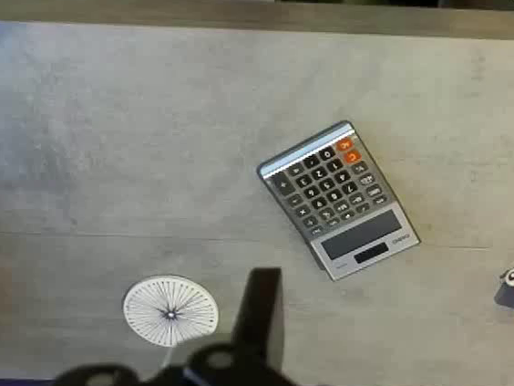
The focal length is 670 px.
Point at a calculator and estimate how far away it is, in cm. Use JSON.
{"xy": [326, 182], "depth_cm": 63.5}
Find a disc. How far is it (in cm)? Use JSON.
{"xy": [169, 304], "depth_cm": 73.4}
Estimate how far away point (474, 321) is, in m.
0.76
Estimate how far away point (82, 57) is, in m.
0.58
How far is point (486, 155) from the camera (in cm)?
63.3
